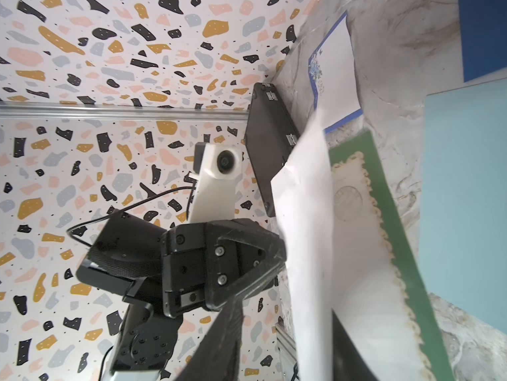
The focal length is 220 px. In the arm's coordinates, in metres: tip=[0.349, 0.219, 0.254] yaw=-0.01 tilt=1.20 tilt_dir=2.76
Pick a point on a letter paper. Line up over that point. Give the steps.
Letter paper: at (360, 223)
Spot straight below the gripper: (376, 281)
Error right in the image ≈ -0.013 m
Error up in the image ≈ 0.025 m
Image right, in the arm's axes = (cos(yaw), sin(yaw)) = (cos(-0.01), sin(-0.01)) = (1.000, -0.010)
Image up, in the arm's axes = (-sin(yaw), cos(yaw)) = (0.010, 1.000)
Move = error right · image right + error up · image up = -0.013 · (1.000, -0.010) + 0.025 · (0.010, 1.000) = (-0.013, 0.025) m
New position = tip + move = (0.349, 0.219) + (-0.013, 0.025) = (0.336, 0.244) m
Distance to move = √((-0.013)² + 0.025²) = 0.028 m
Lined up to begin with (within 0.02 m)? 0.028 ≥ 0.02, so no
